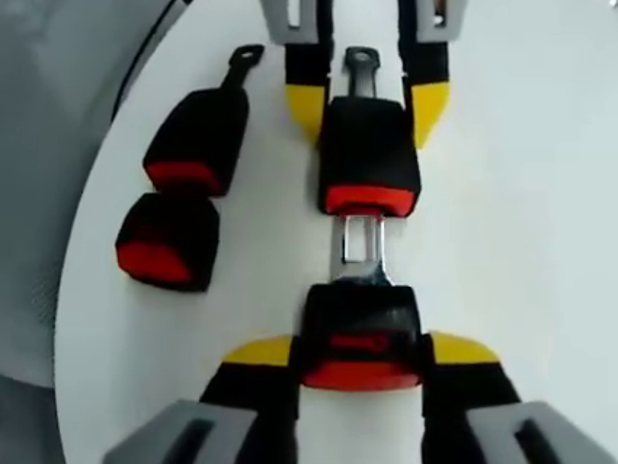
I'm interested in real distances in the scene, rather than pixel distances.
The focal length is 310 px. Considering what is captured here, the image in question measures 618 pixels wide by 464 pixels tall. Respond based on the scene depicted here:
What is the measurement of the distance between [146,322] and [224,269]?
56 mm

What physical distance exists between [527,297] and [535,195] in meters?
0.07

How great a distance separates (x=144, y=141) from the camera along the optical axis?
0.657ft

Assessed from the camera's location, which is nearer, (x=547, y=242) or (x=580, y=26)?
(x=547, y=242)

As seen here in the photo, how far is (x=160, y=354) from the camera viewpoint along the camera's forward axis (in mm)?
141

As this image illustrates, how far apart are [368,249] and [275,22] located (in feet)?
0.40

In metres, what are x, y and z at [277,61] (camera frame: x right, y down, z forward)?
(-0.030, -0.139, 0.227)

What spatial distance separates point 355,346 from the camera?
0.11m

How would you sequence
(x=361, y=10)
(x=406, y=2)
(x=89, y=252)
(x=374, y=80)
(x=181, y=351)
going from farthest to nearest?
(x=361, y=10)
(x=374, y=80)
(x=89, y=252)
(x=181, y=351)
(x=406, y=2)

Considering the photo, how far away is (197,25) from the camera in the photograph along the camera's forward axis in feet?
0.89

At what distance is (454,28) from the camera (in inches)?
4.27

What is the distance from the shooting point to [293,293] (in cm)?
15.1

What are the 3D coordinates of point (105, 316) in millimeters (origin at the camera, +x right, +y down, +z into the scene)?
(-122, 53, 150)

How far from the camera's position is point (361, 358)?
113 millimetres

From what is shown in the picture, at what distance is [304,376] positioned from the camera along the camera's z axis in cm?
11.6

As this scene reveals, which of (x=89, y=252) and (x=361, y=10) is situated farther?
(x=361, y=10)

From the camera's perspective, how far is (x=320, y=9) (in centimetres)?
11.6

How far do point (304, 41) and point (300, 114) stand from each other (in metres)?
0.04

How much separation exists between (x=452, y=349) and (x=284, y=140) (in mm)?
154

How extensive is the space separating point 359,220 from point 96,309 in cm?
16.7

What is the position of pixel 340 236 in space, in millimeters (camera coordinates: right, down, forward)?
(16, 2, 156)

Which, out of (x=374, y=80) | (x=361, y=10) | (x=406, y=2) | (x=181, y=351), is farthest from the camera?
(x=361, y=10)

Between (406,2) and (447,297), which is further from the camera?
(447,297)
